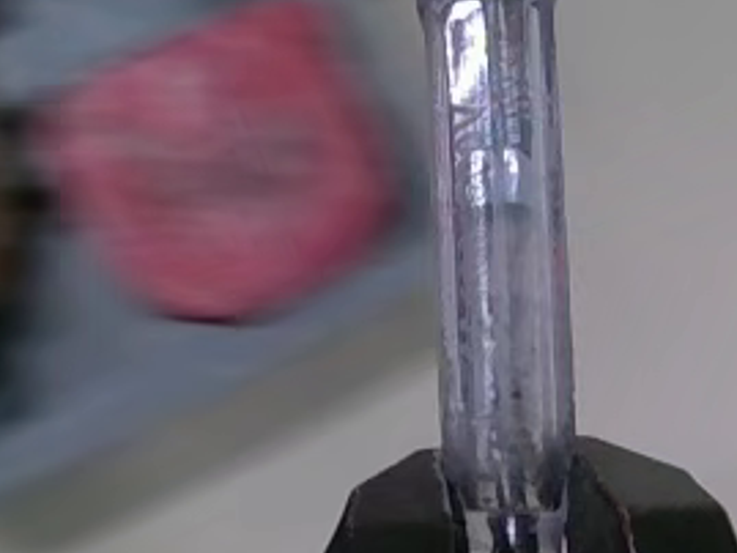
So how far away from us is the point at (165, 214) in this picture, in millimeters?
208
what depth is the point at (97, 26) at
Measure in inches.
8.7
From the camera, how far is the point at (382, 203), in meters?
0.210
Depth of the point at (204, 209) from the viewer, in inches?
8.2
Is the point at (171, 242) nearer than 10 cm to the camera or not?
No.
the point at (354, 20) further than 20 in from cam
No.
